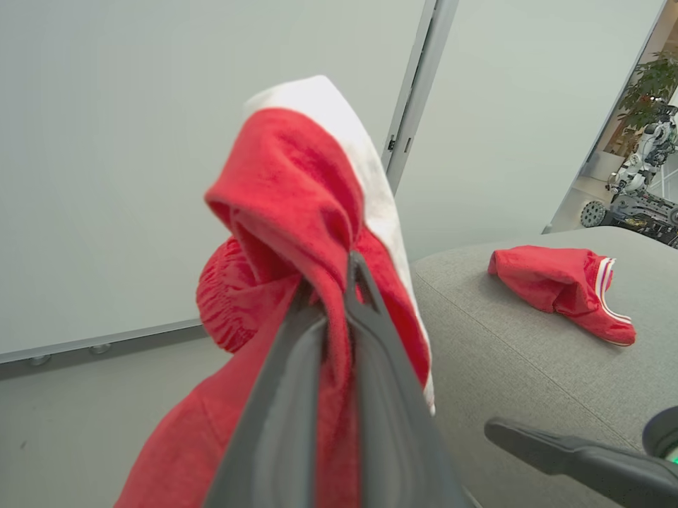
Is the spot at (64, 379) further away from the camera than the clothing seen at (289, 183)?
1: No
2: Yes
2
Is the spot at (675, 155) further away from the camera than the spot at (366, 44)?
1: Yes
2: No
1
Is the spot at (236, 168) further away from the camera than the spot at (566, 180)?
1: No
2: Yes
1
